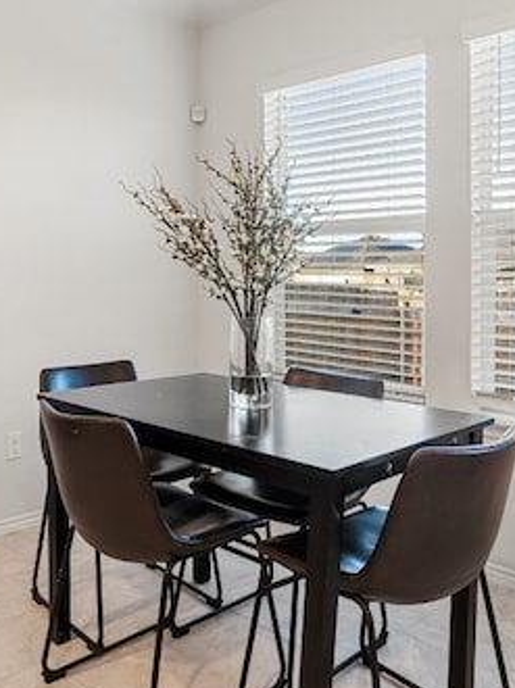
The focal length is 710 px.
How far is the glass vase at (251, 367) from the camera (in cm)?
220.1
